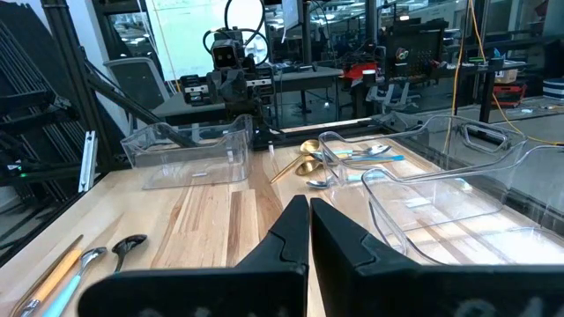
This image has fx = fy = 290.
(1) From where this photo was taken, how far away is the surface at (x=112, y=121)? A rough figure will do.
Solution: about 0.7 m
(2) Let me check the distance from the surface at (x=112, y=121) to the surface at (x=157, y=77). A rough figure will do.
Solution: about 1.5 m
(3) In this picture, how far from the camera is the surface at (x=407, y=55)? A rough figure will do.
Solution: about 2.2 m
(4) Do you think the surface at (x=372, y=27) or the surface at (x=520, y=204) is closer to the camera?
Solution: the surface at (x=520, y=204)
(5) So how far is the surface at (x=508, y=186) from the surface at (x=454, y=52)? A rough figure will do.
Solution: about 2.5 m
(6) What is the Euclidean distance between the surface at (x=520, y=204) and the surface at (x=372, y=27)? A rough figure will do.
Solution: about 3.5 m
